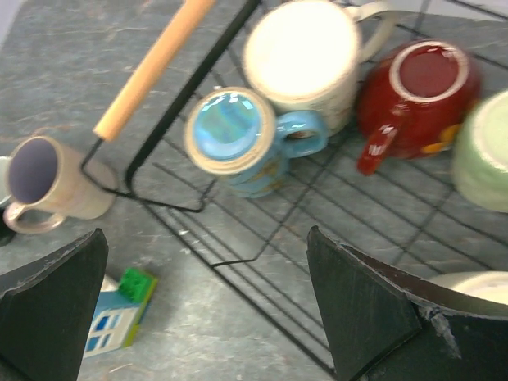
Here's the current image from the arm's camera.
- Where is the cream mug at pixel (304, 53) relative to the dark red mug at pixel (422, 85) in the image, left or right?
- Left.
- Which way along the image's horizontal axis does the pale green mug at pixel (506, 143) need to go to meet the dark red mug at pixel (422, 85)? Reply with left or right.
- Left.
- Compared with the cream mug at pixel (304, 53), is the dish rack at pixel (396, 212) on the right or the left in the picture?
- Right.
